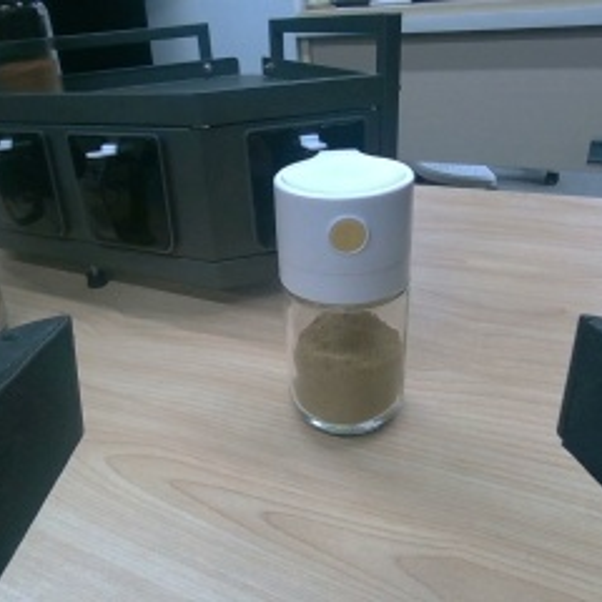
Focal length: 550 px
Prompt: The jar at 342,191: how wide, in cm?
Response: roughly 5.4 cm

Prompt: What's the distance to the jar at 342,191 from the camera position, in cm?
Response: 22.6 cm from the camera.

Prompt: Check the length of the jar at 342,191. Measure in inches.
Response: It measures roughly 5.6 in.

